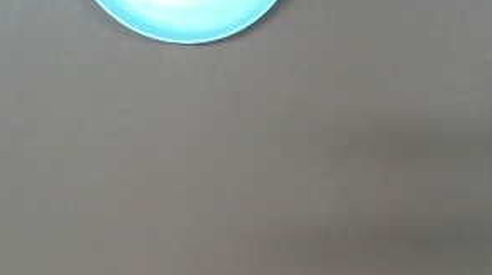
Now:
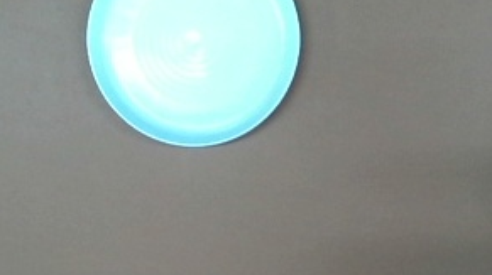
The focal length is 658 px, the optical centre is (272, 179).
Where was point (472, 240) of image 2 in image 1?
[471, 162]
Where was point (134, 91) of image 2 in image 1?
out of view
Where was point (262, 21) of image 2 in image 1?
out of view
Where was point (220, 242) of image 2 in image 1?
[204, 151]
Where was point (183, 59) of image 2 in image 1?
out of view
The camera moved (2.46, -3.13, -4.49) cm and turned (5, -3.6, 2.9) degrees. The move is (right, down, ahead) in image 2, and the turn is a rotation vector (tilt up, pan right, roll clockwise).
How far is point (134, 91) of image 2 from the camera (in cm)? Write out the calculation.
In image 1: out of view, so can't triangulate
Estimated depth: about 58.4 cm
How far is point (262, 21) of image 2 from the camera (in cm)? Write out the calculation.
In image 1: out of view, so can't triangulate
Estimated depth: about 57.7 cm
